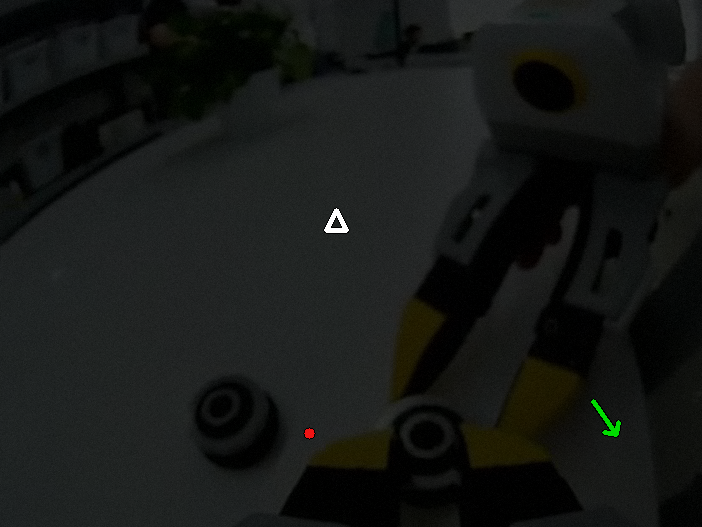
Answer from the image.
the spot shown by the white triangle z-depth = 31 cm
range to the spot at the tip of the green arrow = 11 cm
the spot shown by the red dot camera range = 15 cm
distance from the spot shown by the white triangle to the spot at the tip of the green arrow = 26 cm
